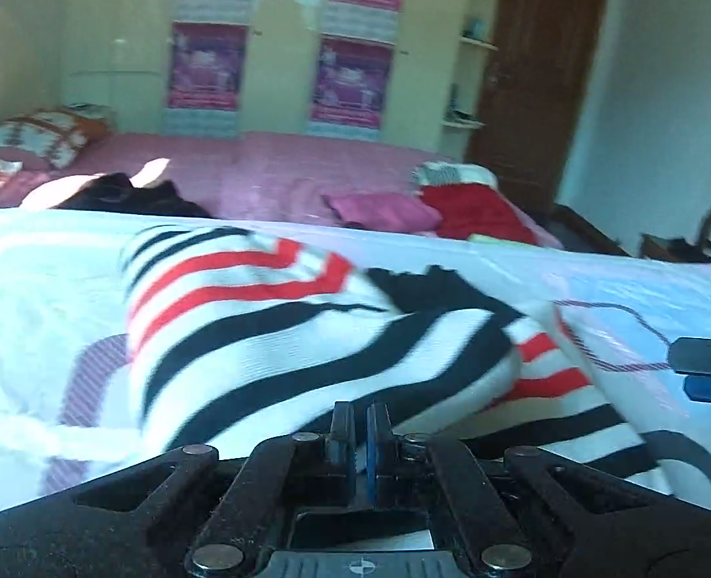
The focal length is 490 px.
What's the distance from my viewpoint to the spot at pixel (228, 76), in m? Approx. 2.30 meters
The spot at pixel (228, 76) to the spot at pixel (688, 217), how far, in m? Approx. 2.61 meters
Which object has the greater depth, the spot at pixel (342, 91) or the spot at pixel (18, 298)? The spot at pixel (342, 91)
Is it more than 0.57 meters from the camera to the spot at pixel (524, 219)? Yes
